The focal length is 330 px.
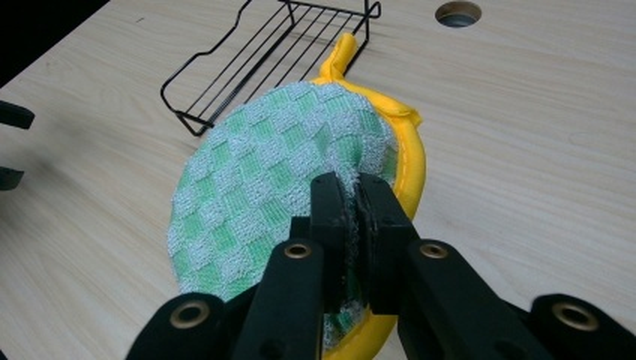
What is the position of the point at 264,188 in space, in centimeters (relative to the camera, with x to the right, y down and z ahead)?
(-2.2, 0.4, 13.4)

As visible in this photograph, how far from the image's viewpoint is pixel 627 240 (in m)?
0.221

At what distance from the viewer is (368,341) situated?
93 mm

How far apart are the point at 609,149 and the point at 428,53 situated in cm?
18.2

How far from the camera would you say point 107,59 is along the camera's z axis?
46.3 centimetres

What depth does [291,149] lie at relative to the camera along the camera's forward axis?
137 mm

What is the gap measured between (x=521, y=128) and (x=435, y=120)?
7.1cm

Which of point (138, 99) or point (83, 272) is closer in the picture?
point (83, 272)

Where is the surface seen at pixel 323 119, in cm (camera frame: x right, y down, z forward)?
(0.2, -2.5, 13.4)

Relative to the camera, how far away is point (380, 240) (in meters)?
0.076

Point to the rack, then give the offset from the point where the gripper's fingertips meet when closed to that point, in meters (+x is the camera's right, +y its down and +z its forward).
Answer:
[263, 62], offset (-0.074, -0.147, 0.277)

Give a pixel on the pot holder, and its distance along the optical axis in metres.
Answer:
(287, 186), 0.128 metres

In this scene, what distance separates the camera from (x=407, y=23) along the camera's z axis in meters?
0.375

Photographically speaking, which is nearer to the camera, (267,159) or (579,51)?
(267,159)

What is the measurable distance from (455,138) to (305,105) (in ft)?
0.619

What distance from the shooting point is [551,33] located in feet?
1.067

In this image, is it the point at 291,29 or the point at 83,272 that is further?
the point at 291,29

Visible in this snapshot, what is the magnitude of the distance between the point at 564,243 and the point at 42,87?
635 millimetres

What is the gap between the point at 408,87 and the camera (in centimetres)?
32.6
